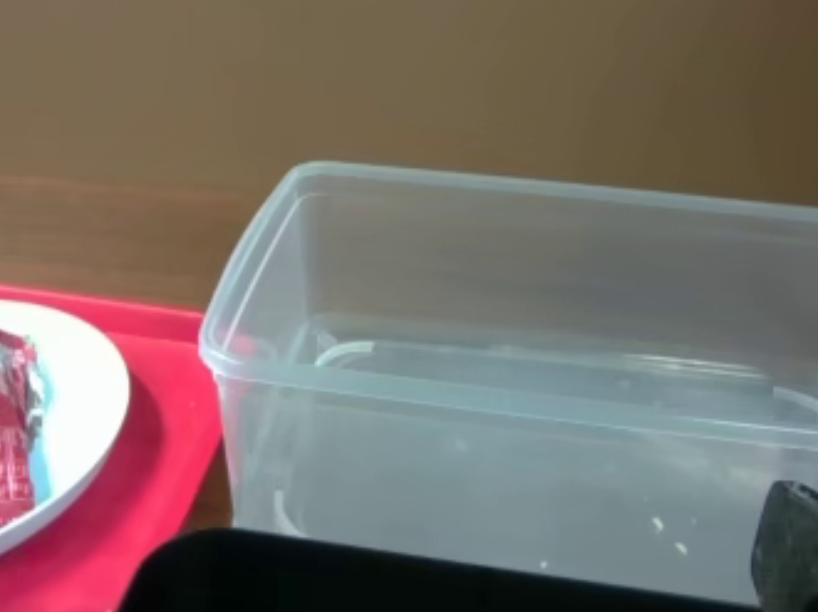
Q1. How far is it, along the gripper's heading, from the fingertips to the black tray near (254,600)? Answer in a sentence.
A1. Depth-wise, along the approach, the black tray lies in front of the fingers by 0.127 m.

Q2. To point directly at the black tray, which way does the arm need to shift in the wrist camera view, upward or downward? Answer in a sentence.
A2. In image space, the end effector points at the black tray after moving down.

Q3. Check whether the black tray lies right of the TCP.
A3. No.

